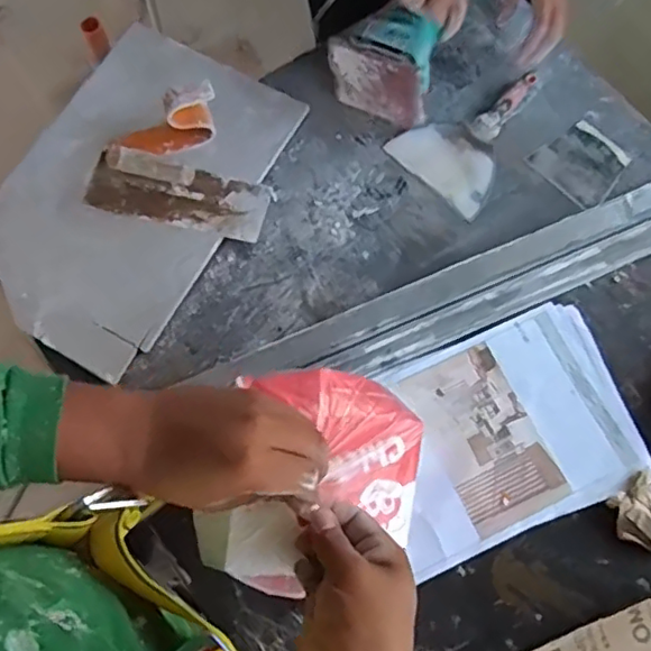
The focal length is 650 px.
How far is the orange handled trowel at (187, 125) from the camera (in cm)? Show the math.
Opposite edges: (98, 158), (271, 197)
True size parallel to the image plane ≈ 20.9 cm
Size in the image = √((271 − 98)² + (197 − 158)²) = 177 px
Distance = focal length × true size ÷ size in the image = 650 × 20.9 ÷ 177 = 76.8 cm
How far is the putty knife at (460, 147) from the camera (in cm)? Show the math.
Opposite edges: (535, 71), (435, 192)
True size parallel to the image plane ≈ 20.0 cm
Size in the image = √((535 − 435)² + (192 − 71)²) = 157 px
Distance = focal length × true size ÷ size in the image = 650 × 20.0 ÷ 157 = 82.8 cm
